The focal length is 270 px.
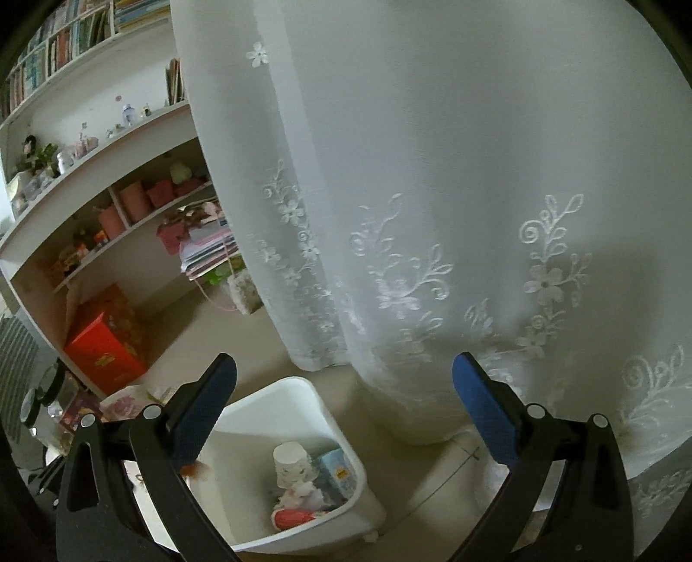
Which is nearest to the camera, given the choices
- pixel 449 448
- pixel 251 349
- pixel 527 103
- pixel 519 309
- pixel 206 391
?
pixel 206 391

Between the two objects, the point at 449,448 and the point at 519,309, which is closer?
the point at 519,309

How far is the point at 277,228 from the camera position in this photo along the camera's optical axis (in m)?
0.398

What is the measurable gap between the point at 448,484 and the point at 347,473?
0.626 feet

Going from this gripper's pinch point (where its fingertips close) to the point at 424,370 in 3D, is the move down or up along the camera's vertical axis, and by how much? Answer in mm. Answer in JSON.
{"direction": "down", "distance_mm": 53}

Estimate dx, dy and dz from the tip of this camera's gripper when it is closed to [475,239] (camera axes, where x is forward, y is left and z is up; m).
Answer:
(0.032, -0.084, 0.065)

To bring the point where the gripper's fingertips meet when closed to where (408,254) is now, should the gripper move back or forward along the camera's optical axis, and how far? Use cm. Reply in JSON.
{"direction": "forward", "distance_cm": 4.2}

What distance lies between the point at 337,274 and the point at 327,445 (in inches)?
13.75

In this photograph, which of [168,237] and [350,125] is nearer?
[350,125]

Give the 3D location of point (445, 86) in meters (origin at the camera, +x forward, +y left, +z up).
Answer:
(0.112, -0.055, 0.110)

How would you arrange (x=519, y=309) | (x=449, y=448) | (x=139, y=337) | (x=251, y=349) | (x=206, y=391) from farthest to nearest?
1. (x=139, y=337)
2. (x=251, y=349)
3. (x=449, y=448)
4. (x=519, y=309)
5. (x=206, y=391)

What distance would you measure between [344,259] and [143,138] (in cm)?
73.9

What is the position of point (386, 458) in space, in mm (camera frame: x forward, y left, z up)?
(431, -75, -342)

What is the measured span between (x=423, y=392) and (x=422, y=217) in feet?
0.711

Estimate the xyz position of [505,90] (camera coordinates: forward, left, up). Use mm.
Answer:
(105, -92, 112)

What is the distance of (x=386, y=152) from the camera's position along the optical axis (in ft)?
0.465

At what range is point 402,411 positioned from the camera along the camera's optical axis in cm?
34.9

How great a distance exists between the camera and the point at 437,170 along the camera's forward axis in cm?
13.7

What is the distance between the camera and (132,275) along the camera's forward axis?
36.43 inches

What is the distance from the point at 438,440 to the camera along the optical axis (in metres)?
0.402

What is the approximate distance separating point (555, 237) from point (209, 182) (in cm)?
105.1

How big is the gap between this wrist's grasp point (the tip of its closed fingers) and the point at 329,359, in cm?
49.8

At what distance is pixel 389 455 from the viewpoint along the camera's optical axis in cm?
43.5

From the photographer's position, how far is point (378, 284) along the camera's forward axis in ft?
0.670

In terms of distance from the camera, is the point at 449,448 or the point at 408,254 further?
the point at 449,448

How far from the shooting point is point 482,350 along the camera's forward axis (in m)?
0.244

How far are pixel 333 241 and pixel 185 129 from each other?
70.2 cm
